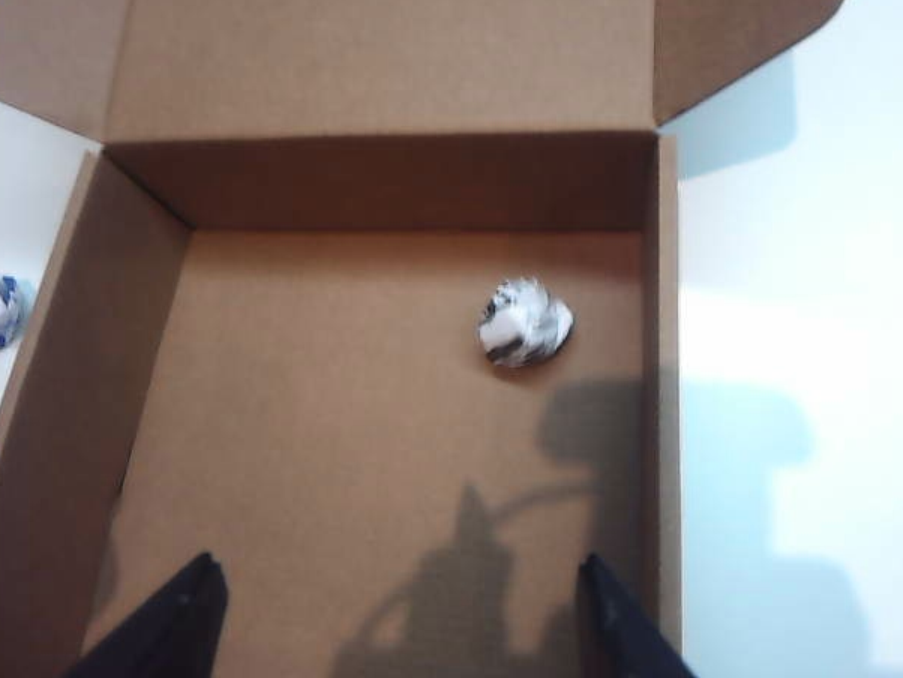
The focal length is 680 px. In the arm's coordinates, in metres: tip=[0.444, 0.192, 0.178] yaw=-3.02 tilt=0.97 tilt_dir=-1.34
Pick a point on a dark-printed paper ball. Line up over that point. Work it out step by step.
Dark-printed paper ball: at (524, 323)
Spot straight below the gripper: (512, 601)
Error right in the image ≈ 0.008 m
Error up in the image ≈ 0.087 m
Image right, in the arm's axes = (cos(yaw), sin(yaw)) = (cos(-3.02), sin(-3.02)) = (-0.993, -0.121)
Image up, in the arm's axes = (-sin(yaw), cos(yaw)) = (0.121, -0.993)
Move = error right × image right + error up × image up = 0.008 × (-0.993, -0.121) + 0.087 × (0.121, -0.993) = (0.003, -0.087) m
Goal = tip + move = (0.444, 0.192) + (0.003, -0.087) = (0.447, 0.105) m
Distance to move = √(0.003² + (-0.087)²) = 0.087 m
Lined up before the move (within 0.02 m)? 0.087 ≥ 0.02, so no
